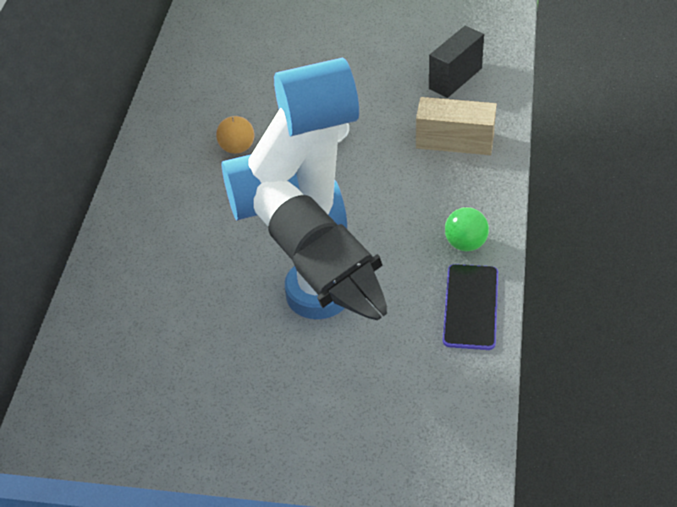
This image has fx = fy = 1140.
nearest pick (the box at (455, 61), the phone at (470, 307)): the phone
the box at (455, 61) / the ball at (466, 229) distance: 0.4 metres
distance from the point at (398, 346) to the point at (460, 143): 0.4 metres
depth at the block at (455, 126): 1.9 metres
